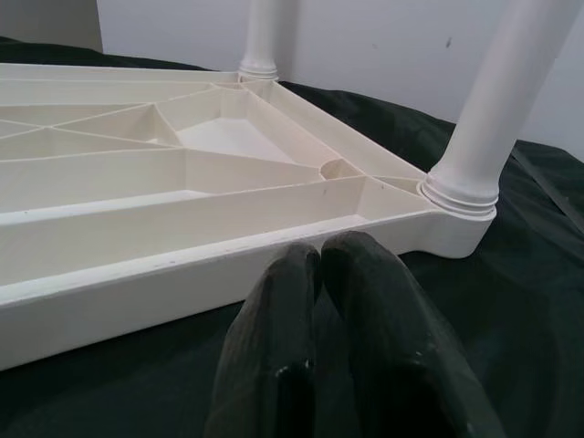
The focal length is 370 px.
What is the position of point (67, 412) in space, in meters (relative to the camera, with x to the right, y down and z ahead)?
(-0.077, 0.068, 0.127)

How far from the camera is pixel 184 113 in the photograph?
36.3cm

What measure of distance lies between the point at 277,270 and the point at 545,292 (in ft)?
0.820

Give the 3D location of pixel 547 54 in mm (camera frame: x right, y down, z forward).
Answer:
(136, -86, 196)

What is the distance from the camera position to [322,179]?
25.3cm

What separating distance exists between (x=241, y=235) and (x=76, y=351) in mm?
98

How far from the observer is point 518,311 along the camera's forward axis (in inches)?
8.87

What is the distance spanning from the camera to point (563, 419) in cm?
16.5

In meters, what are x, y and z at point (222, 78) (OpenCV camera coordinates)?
(-0.086, -0.168, 0.452)

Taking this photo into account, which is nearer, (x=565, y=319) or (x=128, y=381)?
(x=128, y=381)

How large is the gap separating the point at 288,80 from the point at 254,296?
0.463 metres

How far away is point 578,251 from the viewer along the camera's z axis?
12.16 inches

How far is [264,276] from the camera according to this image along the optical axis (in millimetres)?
79

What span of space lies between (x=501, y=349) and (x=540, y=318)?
0.168 feet

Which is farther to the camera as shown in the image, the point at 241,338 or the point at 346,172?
the point at 346,172

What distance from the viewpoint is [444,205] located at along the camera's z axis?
23.7cm

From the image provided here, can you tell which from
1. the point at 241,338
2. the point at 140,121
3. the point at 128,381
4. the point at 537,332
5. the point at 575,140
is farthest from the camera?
the point at 575,140

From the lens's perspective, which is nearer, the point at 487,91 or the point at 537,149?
the point at 487,91

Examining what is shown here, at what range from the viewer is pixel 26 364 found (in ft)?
0.455

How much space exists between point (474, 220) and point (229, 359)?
21.7cm

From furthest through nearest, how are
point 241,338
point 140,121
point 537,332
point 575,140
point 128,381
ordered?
point 575,140 → point 140,121 → point 537,332 → point 128,381 → point 241,338

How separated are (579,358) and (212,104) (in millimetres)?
370

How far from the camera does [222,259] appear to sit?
161 mm
